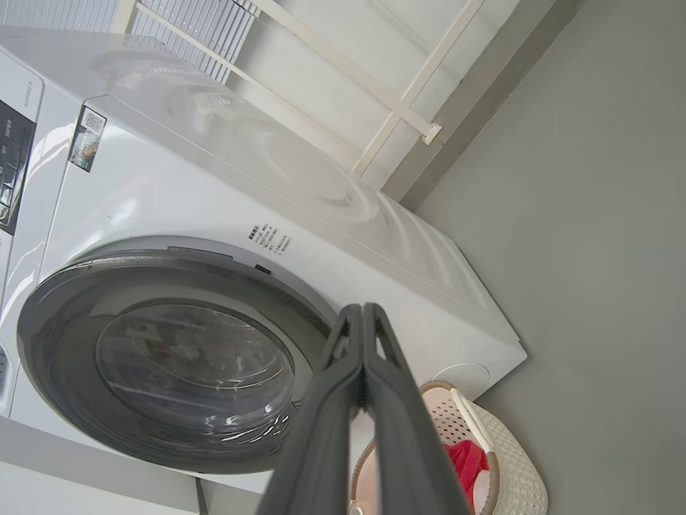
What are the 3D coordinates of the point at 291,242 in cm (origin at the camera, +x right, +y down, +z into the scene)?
(-6.6, -1.9, 45.0)

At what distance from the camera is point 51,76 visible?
365 millimetres

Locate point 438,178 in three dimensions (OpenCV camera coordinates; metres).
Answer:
(0.346, -0.286, 1.294)

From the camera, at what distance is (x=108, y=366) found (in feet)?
1.779

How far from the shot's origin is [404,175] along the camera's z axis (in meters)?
1.372

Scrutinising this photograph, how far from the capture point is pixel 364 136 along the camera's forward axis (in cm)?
137.1

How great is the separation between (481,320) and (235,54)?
1.193m

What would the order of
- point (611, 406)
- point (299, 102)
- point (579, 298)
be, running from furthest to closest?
point (299, 102) > point (579, 298) > point (611, 406)

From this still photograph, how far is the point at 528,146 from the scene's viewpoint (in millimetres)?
937

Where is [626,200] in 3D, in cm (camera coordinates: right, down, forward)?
(49.6, -10.0, 60.1)

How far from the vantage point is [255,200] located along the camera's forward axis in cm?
42.7

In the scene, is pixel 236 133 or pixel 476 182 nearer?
pixel 236 133

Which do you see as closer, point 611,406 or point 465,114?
point 611,406

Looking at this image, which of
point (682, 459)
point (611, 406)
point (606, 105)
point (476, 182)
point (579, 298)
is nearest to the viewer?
point (682, 459)

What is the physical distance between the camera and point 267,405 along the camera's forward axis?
24.60 inches

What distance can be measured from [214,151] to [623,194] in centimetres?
68.1

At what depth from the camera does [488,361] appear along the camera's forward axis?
573mm

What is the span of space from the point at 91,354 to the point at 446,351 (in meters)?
0.543

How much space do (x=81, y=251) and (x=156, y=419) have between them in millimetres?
339

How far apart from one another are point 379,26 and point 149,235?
1.169 meters

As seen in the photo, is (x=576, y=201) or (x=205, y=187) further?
(x=576, y=201)

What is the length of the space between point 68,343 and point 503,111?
1.276 meters

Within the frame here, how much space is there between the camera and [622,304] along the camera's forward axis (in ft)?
1.677
